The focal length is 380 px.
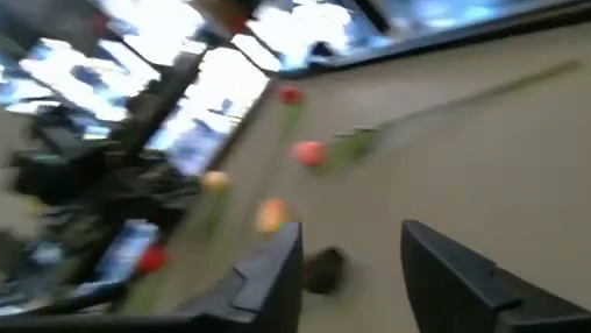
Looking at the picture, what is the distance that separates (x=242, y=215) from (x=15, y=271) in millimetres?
2852

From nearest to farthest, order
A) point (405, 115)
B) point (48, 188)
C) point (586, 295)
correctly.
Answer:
1. point (586, 295)
2. point (405, 115)
3. point (48, 188)

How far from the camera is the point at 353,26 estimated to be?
10.487ft

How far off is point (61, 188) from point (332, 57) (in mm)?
465

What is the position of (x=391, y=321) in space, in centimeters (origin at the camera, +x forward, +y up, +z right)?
(27.8, -11.7, 7.3)

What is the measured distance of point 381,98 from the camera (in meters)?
0.483

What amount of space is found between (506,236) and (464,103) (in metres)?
0.156

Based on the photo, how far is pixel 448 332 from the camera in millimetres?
74

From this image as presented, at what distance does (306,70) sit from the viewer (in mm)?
723

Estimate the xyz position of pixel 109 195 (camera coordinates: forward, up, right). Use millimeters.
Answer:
(518, -38, -244)

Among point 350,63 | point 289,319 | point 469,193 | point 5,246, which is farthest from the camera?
point 5,246

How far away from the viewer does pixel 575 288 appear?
0.658 feet

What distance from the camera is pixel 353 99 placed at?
53.6 cm

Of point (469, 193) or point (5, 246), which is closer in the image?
point (469, 193)

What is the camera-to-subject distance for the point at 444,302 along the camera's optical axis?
0.247 feet

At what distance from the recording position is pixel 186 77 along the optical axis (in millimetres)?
1115

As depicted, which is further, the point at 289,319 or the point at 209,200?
the point at 209,200

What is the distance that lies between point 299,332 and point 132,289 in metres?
0.485

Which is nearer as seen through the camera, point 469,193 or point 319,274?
point 469,193

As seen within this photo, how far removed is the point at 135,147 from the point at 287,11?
10.588ft

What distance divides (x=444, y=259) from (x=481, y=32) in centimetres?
38.4

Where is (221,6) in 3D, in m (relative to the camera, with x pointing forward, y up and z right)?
(2.346, 0.972, -0.444)

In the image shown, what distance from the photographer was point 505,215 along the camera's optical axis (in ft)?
0.848
